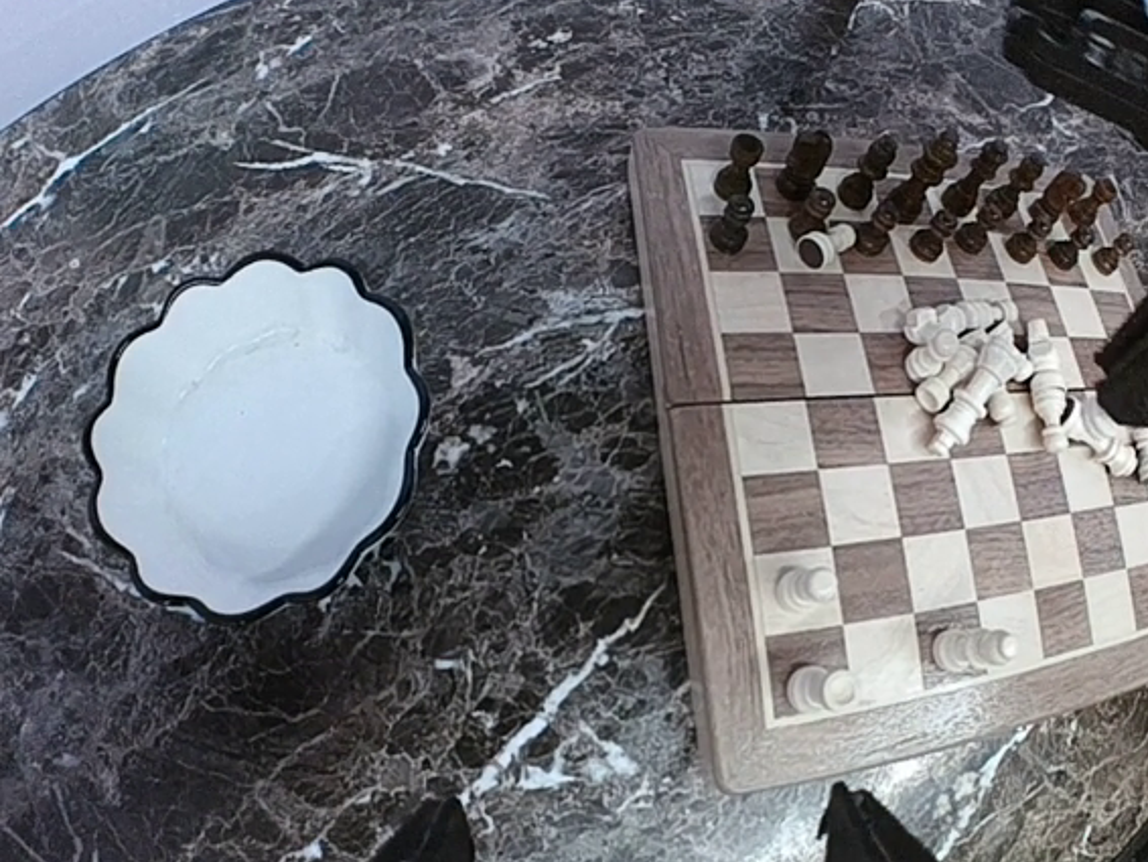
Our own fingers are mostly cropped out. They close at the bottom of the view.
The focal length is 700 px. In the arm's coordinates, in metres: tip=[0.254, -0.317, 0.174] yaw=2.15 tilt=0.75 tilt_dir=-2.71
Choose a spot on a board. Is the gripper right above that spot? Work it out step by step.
Board: pixel (796, 428)
Spot straight below the gripper: (585, 748)
Offset right in the image ≈ 0.079 m
Offset up in the image ≈ 0.118 m
Image right, in the arm's axes = (cos(yaw), sin(yaw)) = (cos(2.15), sin(2.15)) = (-0.547, 0.837)
Image up, in the arm's axes = (-sin(yaw), cos(yaw)) = (-0.837, -0.547)
Move = offset right · image right + offset up · image up = 0.079 · (-0.547, 0.837) + 0.118 · (-0.837, -0.547) = (-0.142, 0.002) m
Target = tip + move = (0.254, -0.317) + (-0.142, 0.002) = (0.112, -0.315) m
Distance to move = √((-0.142)² + 0.002²) = 0.142 m
Lined up (within 0.02 m)? 0.142 ≥ 0.02, so no
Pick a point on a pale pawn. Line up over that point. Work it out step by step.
Pale pawn: pixel (962, 652)
Spot straight below the gripper: (585, 748)
Offset right in the image ≈ 0.134 m
Offset up in the image ≈ 0.028 m
Image right, in the arm's axes = (cos(yaw), sin(yaw)) = (cos(2.15), sin(2.15)) = (-0.547, 0.837)
Image up, in the arm's axes = (-sin(yaw), cos(yaw)) = (-0.837, -0.547)
Move = offset right · image right + offset up · image up = 0.134 · (-0.547, 0.837) + 0.028 · (-0.837, -0.547) = (-0.097, 0.097) m
Target = tip + move = (0.254, -0.317) + (-0.097, 0.097) = (0.157, -0.220) m
Distance to move = √((-0.097)² + 0.097²) = 0.137 m
Lined up to begin with (within 0.02 m)? 0.137 ≥ 0.02, so no
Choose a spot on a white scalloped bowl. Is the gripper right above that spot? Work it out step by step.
White scalloped bowl: pixel (254, 439)
Spot straight below the gripper: (585, 748)
Offset right in the image ≈ -0.137 m
Offset up in the image ≈ 0.114 m
Image right, in the arm's axes = (cos(yaw), sin(yaw)) = (cos(2.15), sin(2.15)) = (-0.547, 0.837)
Image up, in the arm's axes = (-sin(yaw), cos(yaw)) = (-0.837, -0.547)
Move = offset right · image right + offset up · image up = -0.137 · (-0.547, 0.837) + 0.114 · (-0.837, -0.547) = (-0.020, -0.177) m
Target = tip + move = (0.254, -0.317) + (-0.020, -0.177) = (0.234, -0.494) m
Distance to move = √((-0.020)² + (-0.177)²) = 0.178 m
Lined up (within 0.02 m)? 0.178 ≥ 0.02, so no
